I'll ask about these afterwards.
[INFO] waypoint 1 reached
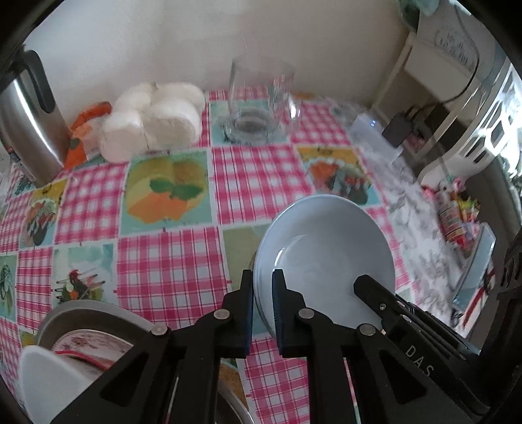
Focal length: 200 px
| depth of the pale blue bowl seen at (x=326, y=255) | 15.2 centimeters |
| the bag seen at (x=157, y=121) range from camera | 19.6 centimeters |
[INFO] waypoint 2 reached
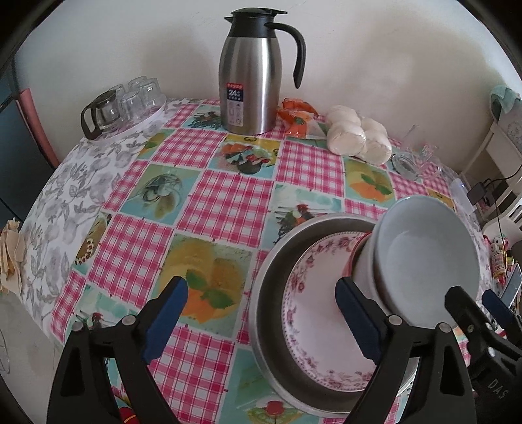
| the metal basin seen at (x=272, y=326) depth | 16.2 centimeters |
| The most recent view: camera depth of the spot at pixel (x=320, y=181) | 33.6 centimeters |
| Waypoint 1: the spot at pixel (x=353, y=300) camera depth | 14.1 centimeters |
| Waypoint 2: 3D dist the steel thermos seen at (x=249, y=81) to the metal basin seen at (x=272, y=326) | 37.6 centimeters |
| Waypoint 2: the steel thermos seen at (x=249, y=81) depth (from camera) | 29.7 centimeters |
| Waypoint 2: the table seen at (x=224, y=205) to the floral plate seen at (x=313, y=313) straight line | 19.7 centimeters |
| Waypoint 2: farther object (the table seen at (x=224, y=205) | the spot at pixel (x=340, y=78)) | the spot at pixel (x=340, y=78) |
